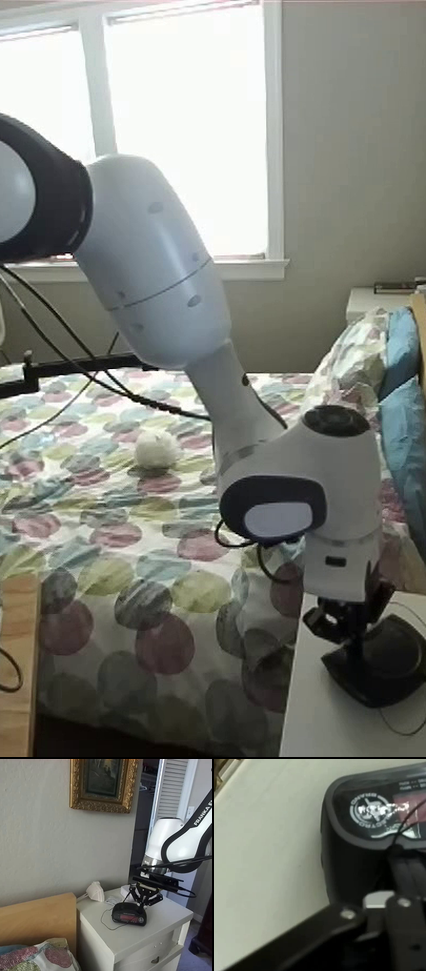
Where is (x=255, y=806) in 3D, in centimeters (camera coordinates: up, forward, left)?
(2.9, 20.0, 3.2)

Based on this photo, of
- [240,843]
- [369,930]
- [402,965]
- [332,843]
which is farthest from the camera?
[240,843]

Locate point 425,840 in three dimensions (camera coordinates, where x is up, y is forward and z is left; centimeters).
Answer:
(1.1, 17.4, -4.6)

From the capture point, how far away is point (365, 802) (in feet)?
0.598

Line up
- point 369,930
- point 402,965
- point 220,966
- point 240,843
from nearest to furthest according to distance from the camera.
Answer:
point 402,965
point 369,930
point 240,843
point 220,966

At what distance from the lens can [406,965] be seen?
0.303ft

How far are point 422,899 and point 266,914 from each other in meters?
0.111

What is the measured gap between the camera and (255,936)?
0.228 metres

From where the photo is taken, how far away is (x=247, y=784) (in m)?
0.195

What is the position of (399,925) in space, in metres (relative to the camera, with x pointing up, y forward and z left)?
(-0.017, 0.114, -0.022)

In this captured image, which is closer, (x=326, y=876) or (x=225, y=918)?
(x=326, y=876)

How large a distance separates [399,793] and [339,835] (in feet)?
0.116

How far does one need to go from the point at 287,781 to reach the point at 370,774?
1.63 inches

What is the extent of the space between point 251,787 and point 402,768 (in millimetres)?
74

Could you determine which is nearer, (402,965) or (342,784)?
(402,965)

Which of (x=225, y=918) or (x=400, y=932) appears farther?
(x=225, y=918)

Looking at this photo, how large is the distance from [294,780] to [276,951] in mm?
112

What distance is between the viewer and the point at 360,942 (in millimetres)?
121

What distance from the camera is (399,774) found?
189 mm

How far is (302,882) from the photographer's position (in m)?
0.220

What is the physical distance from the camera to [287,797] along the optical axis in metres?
0.201

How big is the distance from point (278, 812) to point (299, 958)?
11.3 centimetres

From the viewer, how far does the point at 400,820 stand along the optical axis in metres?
0.178
